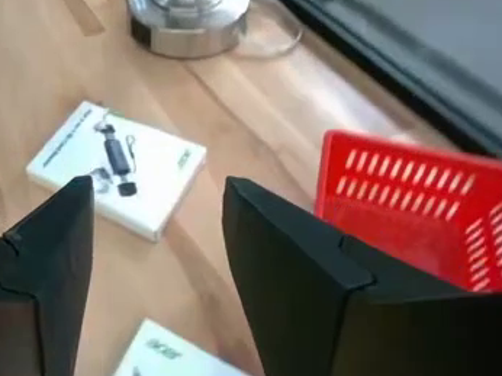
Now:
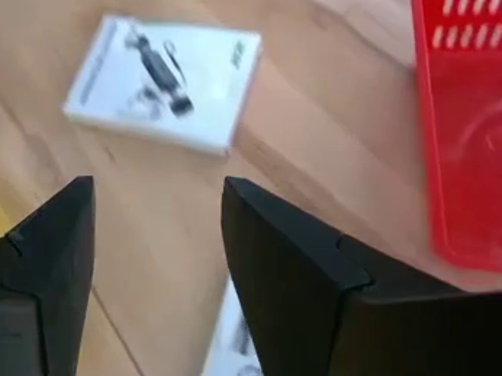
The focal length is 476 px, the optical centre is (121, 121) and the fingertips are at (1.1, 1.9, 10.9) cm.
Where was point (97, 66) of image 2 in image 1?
[65, 139]
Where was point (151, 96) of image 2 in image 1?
[104, 175]
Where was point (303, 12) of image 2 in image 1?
[245, 140]
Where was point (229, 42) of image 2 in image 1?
[180, 148]
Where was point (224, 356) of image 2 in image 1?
out of view
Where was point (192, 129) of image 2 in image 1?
[131, 211]
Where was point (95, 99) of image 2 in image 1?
[55, 166]
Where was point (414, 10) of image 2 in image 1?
[322, 157]
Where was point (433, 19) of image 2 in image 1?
[338, 169]
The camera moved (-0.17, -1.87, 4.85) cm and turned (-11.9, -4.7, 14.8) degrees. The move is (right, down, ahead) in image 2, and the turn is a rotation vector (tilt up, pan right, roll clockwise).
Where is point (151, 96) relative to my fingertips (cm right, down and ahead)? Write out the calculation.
In image 1: (104, 175)
Lens distortion: small
Without the rotation = (104, 175) rotated by (11.9, 4.7, -14.8) degrees = (144, 74)
Disparity in y = 74 - 96 = -22 px
Pixels from centre = 74 - 121 = -47 px
Depth = (focal length * move down - pixels from centre * move ahead) / disparity = (476 * (-1.87) - (-47) * 4.85) / (-22) = (-890.12 - (-227.95)) / (-22) = -662.17 / (-22) = 30.1 cm
Right of the camera = (x - centre x) * depth / focal length = (151 - 121) * 30.1 / 476 = 1.9 cm
Down from the camera = (y - centre y) * depth / focal length = (96 - 121) * 30.1 / 476 = -1.6 cm
Offset = (right, down, depth) - fingertips = (1.9, -1.6, 30.1) - (1.1, 1.9, 10.9) = (0.8, -3.5, 19.2) cm
Is that point where the fingertips would close? no
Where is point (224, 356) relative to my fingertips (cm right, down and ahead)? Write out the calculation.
In image 1: out of view, so can't triangulate
Estimated depth ≈ 23.1 cm
Right of the camera = (x - centre x) * depth / focal length = (224 - 121) * 23.1 / 476 = 5.0 cm
Down from the camera = (y - centre y) * depth / focal length = (356 - 121) * 23.1 / 476 = 11.4 cm
Offset = (right, down, depth) - fingertips = (5.0, 11.4, 23.1) - (1.1, 1.9, 10.9) = (3.9, 9.5, 12.2) cm
Is that point where the fingertips would close? no
